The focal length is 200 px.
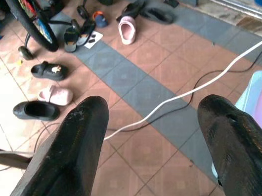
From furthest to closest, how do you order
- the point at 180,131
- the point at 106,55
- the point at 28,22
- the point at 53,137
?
the point at 106,55 → the point at 28,22 → the point at 180,131 → the point at 53,137

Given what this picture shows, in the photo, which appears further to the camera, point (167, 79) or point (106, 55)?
point (106, 55)

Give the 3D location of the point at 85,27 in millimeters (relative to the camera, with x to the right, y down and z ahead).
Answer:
(-300, -464, 1317)

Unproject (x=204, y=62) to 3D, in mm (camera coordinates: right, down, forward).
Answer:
(370, -181, 987)

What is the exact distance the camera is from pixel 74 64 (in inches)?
47.27

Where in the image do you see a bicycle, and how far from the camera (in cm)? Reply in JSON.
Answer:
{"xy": [26, 15], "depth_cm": 99.4}

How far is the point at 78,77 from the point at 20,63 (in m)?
0.505

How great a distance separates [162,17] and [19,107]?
95.2 cm

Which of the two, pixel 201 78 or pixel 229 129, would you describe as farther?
pixel 201 78

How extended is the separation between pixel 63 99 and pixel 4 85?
1.689ft

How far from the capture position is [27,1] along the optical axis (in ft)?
3.838

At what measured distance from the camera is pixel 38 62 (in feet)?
4.231

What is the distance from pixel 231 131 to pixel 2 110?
4.455ft

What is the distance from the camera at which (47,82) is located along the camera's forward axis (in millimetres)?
1200

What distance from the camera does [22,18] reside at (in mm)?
984

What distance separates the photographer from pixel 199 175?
768 millimetres

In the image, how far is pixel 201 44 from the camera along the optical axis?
1043mm

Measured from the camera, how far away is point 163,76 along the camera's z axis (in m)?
1.006
